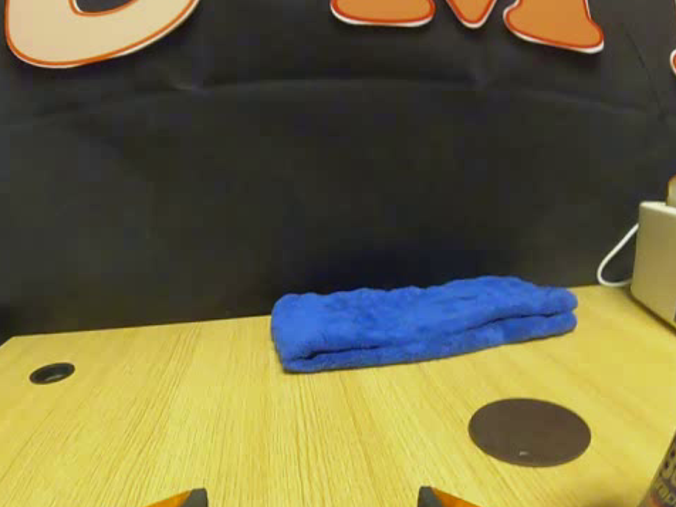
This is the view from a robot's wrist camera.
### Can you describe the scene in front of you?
I see a light-coloured table with a folded blue cloth lying towards the back and a flat, dark round disc nearer to me on the right. Behind the table is a black backdrop with parts of large orange letters at the top. A pale box-like object with a white cable and part of a dark item with lettering are at the right edge.

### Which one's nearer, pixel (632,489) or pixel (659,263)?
pixel (632,489)

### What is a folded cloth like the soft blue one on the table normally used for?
Drying or wiping things.

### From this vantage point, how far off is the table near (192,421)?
357 mm

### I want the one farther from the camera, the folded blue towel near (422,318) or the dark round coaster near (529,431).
the folded blue towel

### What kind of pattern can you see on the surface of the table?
The tabletop has a light wood-grain pattern of fine streaks.

